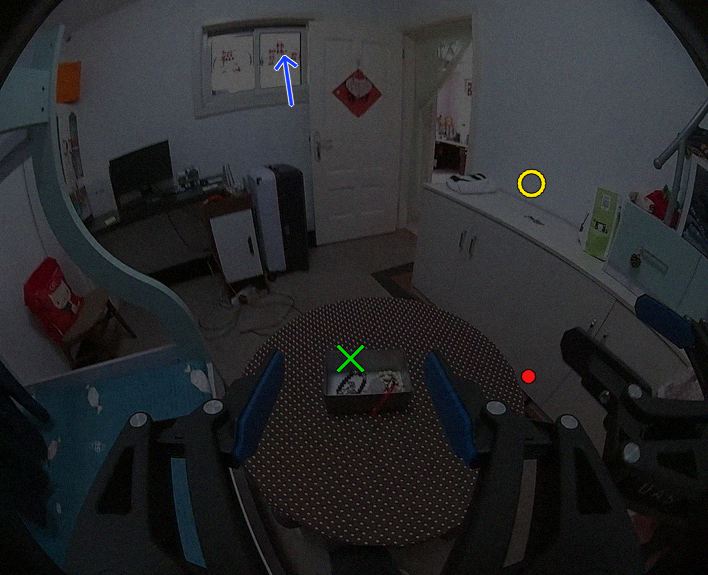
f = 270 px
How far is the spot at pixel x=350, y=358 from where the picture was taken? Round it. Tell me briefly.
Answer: Roughly 47 cm.
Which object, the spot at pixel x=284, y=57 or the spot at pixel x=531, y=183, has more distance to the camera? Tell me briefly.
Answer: It's the spot at pixel x=284, y=57.
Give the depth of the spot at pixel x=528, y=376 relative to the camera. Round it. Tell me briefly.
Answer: Looks like 101 cm.
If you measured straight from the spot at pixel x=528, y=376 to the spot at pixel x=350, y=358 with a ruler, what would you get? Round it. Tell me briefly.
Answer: I'd say 100 cm.
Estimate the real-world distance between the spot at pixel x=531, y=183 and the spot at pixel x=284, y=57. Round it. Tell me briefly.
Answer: Estimated: 196 cm.
